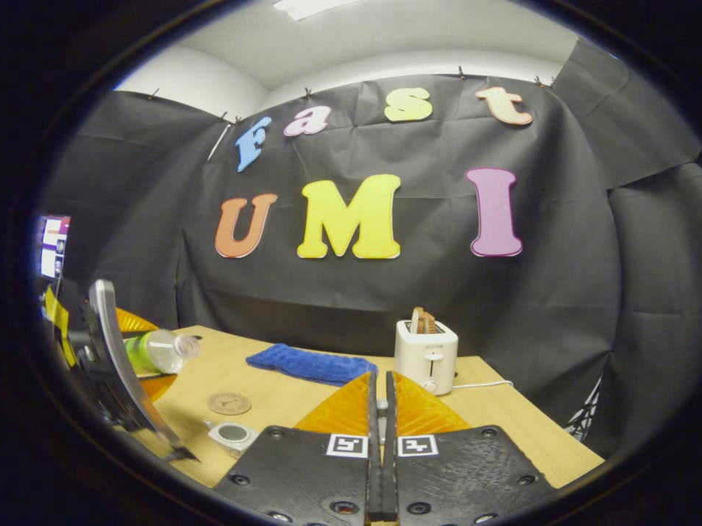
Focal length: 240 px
A string stretched from the surface at x=534, y=168 to the surface at x=559, y=148 would measure 170 mm.
A straight line from the surface at x=328, y=437 to the surface at x=359, y=132 would be 992 mm long.
The nearer to the camera, of the surface at x=359, y=132 and the surface at x=288, y=372, is the surface at x=288, y=372.
Of the two, the surface at x=254, y=314 and the surface at x=328, y=437, the farther is the surface at x=254, y=314.
The camera sees the surface at x=441, y=427 at a depth of 68 mm.
